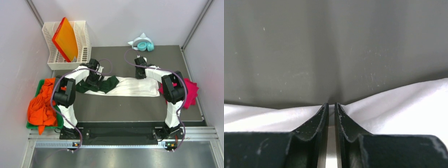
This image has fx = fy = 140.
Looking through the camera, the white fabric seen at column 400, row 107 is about 14.5cm away.
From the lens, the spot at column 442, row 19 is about 12.5cm away.
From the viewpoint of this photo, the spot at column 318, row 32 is 13.0cm away.
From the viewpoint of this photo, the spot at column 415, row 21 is 12.6cm away.
